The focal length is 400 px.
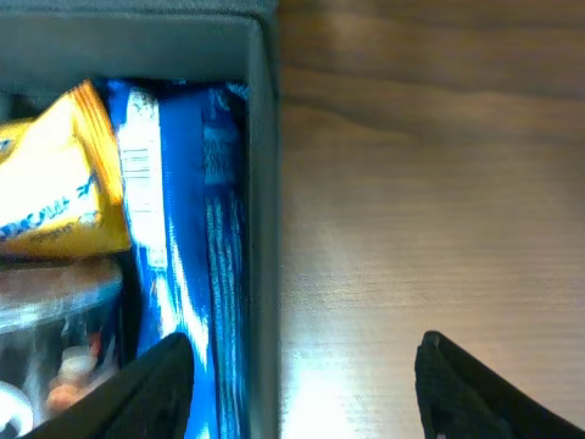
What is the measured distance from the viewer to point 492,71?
166mm

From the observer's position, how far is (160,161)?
122 mm

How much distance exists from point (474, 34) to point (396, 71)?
3.7 cm

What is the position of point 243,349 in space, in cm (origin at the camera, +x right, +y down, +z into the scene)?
(-1.6, 4.3, 13.1)

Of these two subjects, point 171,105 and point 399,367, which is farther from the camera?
point 399,367

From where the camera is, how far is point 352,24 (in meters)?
0.163

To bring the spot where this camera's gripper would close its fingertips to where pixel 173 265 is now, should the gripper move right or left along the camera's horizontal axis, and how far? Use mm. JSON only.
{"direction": "left", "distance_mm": 39}

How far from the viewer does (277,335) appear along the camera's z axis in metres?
0.176

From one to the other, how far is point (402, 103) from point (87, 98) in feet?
0.392

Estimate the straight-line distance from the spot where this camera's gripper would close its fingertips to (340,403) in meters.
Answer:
0.100

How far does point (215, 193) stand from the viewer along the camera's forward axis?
0.413 feet

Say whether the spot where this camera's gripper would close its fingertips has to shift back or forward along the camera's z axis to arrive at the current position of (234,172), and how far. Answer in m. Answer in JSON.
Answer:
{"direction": "forward", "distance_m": 0.033}

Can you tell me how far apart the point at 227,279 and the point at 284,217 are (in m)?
0.050

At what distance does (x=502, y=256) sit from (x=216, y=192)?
13.0 cm

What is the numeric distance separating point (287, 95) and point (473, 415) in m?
0.136

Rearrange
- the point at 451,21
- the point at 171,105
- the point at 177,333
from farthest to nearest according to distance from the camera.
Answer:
the point at 451,21, the point at 171,105, the point at 177,333

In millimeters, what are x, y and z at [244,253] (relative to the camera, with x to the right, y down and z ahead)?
(-16, 11, 129)

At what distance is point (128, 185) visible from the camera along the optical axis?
125mm

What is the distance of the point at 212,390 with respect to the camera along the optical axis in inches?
5.09

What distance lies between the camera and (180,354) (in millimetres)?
90

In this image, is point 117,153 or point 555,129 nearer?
point 117,153

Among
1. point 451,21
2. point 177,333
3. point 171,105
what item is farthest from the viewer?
point 451,21

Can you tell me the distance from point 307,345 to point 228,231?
77 millimetres

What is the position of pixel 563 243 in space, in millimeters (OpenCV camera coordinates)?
(122, 11, 174)

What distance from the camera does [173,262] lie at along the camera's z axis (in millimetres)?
125

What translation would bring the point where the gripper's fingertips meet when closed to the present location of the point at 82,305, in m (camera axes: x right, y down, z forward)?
(-0.068, -0.007, 0.030)
